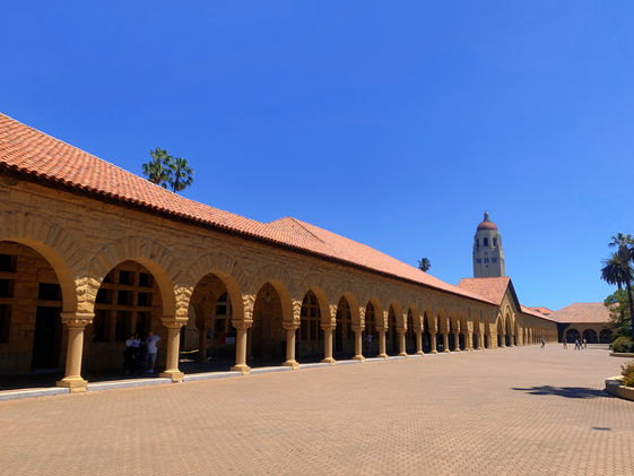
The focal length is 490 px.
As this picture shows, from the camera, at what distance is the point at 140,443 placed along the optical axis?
6.08 metres

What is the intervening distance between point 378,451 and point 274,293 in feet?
54.3

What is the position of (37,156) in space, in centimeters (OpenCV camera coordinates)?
(-626, -182, 1073)

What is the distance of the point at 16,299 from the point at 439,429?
35.5ft

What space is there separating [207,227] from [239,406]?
229 inches

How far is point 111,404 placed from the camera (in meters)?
8.96

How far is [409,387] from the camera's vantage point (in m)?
13.0

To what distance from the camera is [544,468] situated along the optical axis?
5303mm

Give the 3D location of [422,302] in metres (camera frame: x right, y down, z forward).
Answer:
(6.33, 3.89, 29.56)

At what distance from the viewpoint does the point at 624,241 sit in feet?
243

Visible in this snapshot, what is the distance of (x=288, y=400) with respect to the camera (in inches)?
392

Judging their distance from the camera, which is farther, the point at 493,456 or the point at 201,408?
the point at 201,408

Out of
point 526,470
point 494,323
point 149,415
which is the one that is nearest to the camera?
point 526,470

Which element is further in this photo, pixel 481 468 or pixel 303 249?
pixel 303 249

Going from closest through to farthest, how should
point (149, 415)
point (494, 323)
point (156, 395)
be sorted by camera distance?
point (149, 415), point (156, 395), point (494, 323)

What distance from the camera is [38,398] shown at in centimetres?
929

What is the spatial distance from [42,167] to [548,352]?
4073cm

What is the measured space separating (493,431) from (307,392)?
4.93 m

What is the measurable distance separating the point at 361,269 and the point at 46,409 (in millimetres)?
15177

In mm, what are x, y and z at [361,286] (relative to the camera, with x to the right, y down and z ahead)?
(2013, 2229, 22374)

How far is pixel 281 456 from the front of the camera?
565 cm

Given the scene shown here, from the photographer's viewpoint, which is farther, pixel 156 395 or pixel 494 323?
pixel 494 323

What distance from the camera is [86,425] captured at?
23.1 ft
